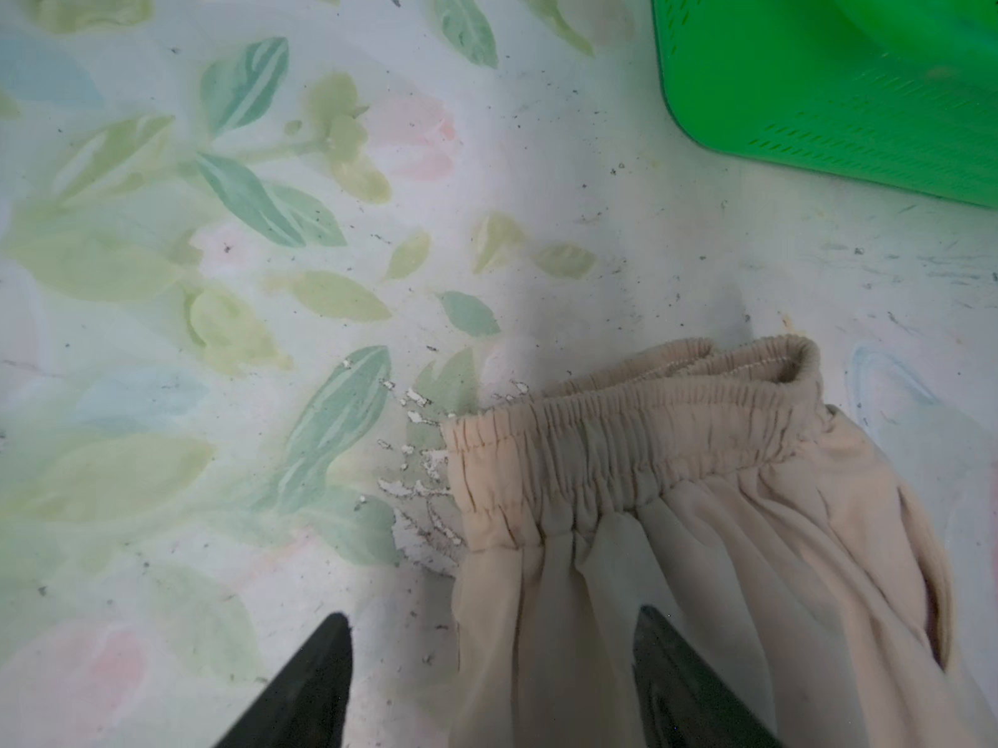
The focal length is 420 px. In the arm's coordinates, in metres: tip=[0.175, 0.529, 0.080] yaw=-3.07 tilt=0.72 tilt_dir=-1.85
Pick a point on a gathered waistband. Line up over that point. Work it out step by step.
Gathered waistband: at (635, 428)
Spot straight below the gripper: (429, 573)
Gap right in the image ~ 0.074 m
Gap up in the image ~ 0.049 m
Image right, in the arm's axes = (cos(yaw), sin(yaw)) = (cos(-3.07), sin(-3.07)) = (-0.997, -0.072)
Image up, in the arm's axes = (-sin(yaw), cos(yaw)) = (0.072, -0.997)
Move = gap right * image right + gap up * image up = 0.074 * (-0.997, -0.072) + 0.049 * (0.072, -0.997) = (-0.070, -0.054) m
New position = tip + move = (0.175, 0.529) + (-0.070, -0.054) = (0.105, 0.475) m
Distance to move = sqrt((-0.070)**2 + (-0.054)**2) = 0.088 m
Lined up to begin with (within 0.02 m)? 0.088 >= 0.02, so no
